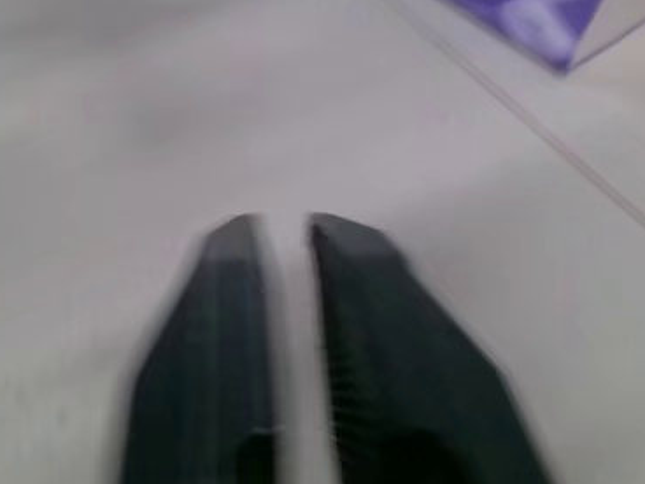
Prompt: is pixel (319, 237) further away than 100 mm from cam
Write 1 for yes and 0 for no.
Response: 0

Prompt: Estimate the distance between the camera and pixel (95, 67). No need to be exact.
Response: Looks like 254 mm.

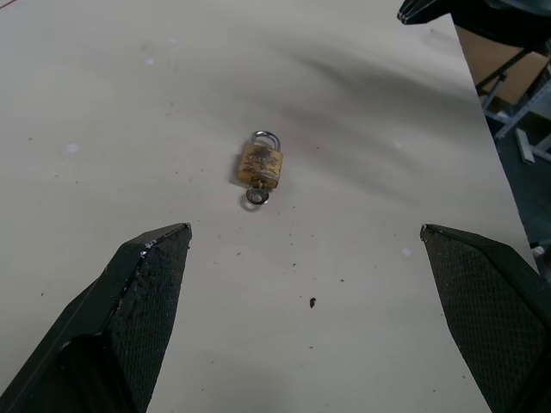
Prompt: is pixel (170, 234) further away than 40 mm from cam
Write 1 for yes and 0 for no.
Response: 1

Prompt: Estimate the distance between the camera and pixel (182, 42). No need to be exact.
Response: Looks like 246 mm.

